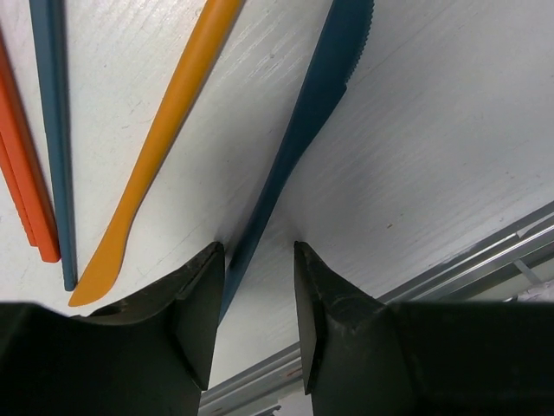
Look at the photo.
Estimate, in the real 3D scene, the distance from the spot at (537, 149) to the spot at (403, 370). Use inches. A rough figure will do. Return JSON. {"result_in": 5}
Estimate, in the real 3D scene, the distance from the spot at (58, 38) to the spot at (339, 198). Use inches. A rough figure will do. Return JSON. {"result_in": 4}
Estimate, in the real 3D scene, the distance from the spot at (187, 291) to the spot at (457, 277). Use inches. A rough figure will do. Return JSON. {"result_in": 5}
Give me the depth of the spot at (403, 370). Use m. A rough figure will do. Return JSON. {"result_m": 0.03}
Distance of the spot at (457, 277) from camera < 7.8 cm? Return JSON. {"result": false}
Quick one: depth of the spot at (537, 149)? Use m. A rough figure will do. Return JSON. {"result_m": 0.12}
